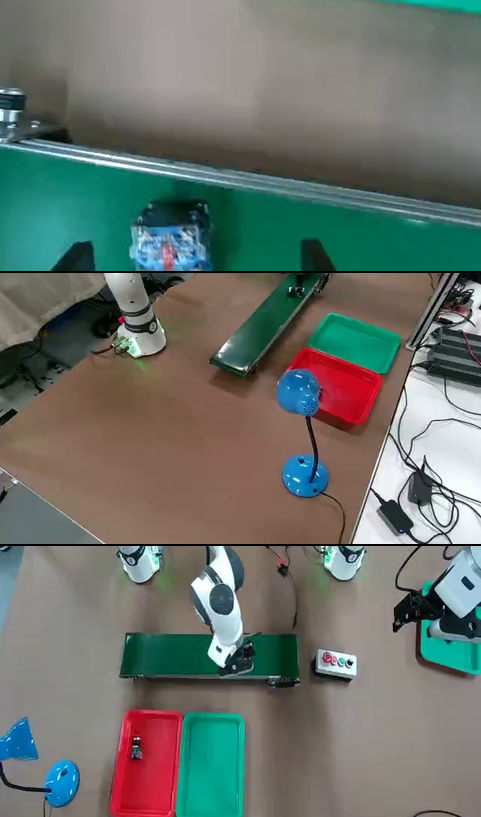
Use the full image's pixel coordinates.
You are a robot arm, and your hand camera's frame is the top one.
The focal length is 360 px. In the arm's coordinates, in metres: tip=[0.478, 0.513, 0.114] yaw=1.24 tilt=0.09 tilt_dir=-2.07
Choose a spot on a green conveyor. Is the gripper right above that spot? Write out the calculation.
Green conveyor: at (292, 245)
Spot straight below the gripper: (212, 206)
Gap right in the picture ≈ 0.045 m
Gap up in the picture ≈ -0.021 m
Picture right, in the arm's axes = (cos(yaw), sin(yaw)) = (cos(1.24), sin(1.24)) = (0.325, 0.946)
Picture up, in the arm's axes = (-sin(yaw), cos(yaw)) = (-0.946, 0.325)
Move = gap right · picture right + gap up · picture up = 0.045 · (0.325, 0.946) + (-0.021) · (-0.946, 0.325) = (0.034, 0.036) m
Target = tip + move = (0.478, 0.513) + (0.034, 0.036) = (0.512, 0.549) m
Distance to move = √(0.034² + 0.036²) = 0.050 m
Lined up (within 0.02 m)? 0.050 ≥ 0.02, so no
